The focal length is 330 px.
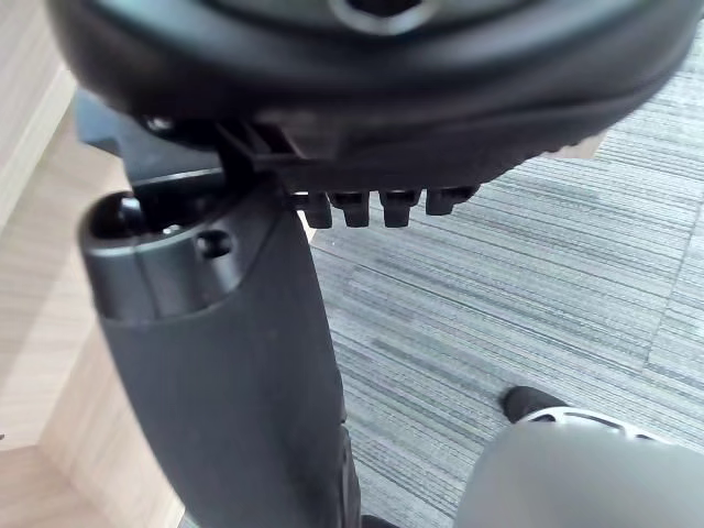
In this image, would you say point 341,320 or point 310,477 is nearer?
point 310,477

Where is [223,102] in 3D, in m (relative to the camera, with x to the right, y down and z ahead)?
(-0.019, -0.024, 0.047)

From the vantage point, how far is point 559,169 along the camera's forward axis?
1.929 feet

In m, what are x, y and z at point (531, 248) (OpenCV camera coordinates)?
(0.297, -0.035, 0.569)

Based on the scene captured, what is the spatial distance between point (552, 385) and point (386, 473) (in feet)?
0.995

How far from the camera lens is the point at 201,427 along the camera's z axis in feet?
0.198

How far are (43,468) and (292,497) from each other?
0.873 metres

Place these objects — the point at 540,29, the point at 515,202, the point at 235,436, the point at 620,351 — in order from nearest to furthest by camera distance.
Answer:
the point at 540,29 < the point at 235,436 < the point at 620,351 < the point at 515,202

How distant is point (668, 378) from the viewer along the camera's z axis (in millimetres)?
474

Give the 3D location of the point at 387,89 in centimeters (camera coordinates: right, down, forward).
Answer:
(0.4, -2.4, 4.5)

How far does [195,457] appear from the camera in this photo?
63 mm

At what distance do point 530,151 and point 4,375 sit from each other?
0.880 metres

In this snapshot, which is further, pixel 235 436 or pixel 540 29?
pixel 235 436

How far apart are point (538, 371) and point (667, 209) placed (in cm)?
33.2

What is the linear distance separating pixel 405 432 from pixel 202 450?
0.564 metres

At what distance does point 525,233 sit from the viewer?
578 mm

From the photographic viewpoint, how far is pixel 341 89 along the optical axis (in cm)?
4.5

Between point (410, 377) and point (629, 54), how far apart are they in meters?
0.579

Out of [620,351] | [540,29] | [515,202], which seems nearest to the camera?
[540,29]

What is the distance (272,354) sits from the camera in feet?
0.211

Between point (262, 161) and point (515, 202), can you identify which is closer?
point (262, 161)

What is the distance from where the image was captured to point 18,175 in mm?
264

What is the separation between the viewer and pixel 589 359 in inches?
19.98
